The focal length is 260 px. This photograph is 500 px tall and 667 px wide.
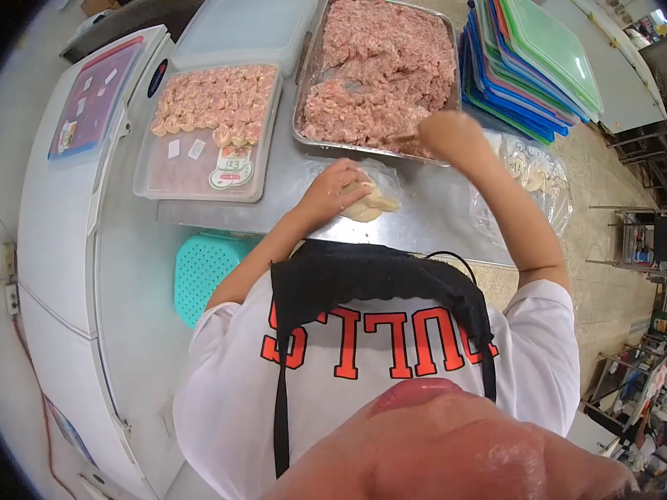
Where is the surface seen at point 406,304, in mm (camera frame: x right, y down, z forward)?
(74, 56, 250)

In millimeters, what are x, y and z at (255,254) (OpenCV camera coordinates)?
(-123, 6, 394)

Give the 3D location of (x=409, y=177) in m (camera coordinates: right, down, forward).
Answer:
(0.159, -0.153, 0.510)

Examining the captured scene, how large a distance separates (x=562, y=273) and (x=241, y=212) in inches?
23.30

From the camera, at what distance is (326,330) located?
0.751ft

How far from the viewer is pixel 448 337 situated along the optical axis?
216 mm

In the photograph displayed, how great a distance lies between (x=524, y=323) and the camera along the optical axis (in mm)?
210

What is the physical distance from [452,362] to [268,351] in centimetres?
16.4

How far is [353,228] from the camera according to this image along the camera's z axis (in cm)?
51.3

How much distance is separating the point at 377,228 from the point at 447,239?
0.524ft

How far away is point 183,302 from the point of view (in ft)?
2.476

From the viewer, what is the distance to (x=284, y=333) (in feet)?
0.696

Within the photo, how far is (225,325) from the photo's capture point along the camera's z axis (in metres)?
0.262

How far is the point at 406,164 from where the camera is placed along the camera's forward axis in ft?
1.650

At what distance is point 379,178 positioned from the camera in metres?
0.506
